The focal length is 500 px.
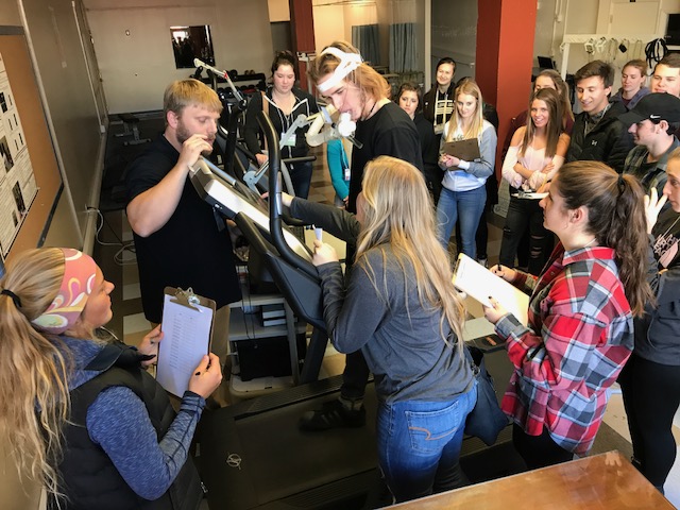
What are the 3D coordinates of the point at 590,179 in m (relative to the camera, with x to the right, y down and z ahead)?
(0.72, -0.22, 1.42)

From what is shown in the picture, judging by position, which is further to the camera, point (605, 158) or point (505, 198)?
point (505, 198)

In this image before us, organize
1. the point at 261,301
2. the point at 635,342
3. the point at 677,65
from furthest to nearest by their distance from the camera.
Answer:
the point at 677,65 > the point at 261,301 > the point at 635,342

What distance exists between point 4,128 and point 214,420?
1.60 meters

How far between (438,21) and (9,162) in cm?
865

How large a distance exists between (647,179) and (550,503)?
66.4 inches

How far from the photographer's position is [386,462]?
1482 millimetres

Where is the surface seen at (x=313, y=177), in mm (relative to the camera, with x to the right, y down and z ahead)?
(-344, -1017, 6539)

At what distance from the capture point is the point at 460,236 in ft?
11.7

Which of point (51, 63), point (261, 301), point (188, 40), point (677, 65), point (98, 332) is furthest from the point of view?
point (188, 40)

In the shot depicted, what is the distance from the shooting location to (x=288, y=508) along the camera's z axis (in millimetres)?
1748

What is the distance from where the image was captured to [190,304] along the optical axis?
136 cm

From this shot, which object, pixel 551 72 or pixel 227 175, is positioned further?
pixel 551 72

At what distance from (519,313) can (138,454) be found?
1.20 meters

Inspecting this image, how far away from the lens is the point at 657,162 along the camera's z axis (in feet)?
7.45

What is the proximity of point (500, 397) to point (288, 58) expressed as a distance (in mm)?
2802

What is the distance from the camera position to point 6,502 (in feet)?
4.28

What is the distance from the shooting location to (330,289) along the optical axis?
143 cm

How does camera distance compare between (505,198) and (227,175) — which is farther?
(505,198)

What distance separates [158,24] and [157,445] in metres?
12.7

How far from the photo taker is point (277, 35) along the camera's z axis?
551 inches

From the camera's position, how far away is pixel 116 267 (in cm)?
428

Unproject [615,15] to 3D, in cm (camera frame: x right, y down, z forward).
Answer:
(393, -341, 705)
